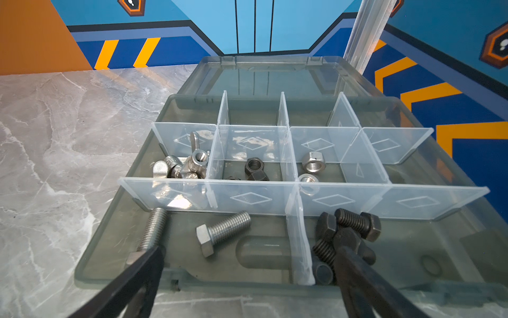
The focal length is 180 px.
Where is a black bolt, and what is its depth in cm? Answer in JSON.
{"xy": [366, 223], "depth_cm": 15.4}
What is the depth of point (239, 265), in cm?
15.5
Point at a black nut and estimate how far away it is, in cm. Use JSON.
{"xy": [254, 164], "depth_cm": 21.3}
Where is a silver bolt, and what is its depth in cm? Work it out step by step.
Pixel: (217, 233)
Endpoints: (199, 243), (250, 220)
Apparent size = sqrt((250 - 199)^2 + (243 - 220)^2) = 56 px
Physical size: about 4.8 cm
Depth = focal length * physical size / apparent size = 180 * 4.8 / 56 = 15.4 cm
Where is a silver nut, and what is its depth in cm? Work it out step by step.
Pixel: (313, 160)
Endpoints: (309, 152), (317, 172)
Apparent size = sqrt((317 - 309)^2 + (172 - 152)^2) = 22 px
Physical size: about 2.5 cm
Depth = focal length * physical size / apparent size = 180 * 2.5 / 22 = 20.5 cm
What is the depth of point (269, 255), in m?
0.16
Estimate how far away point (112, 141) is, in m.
0.25
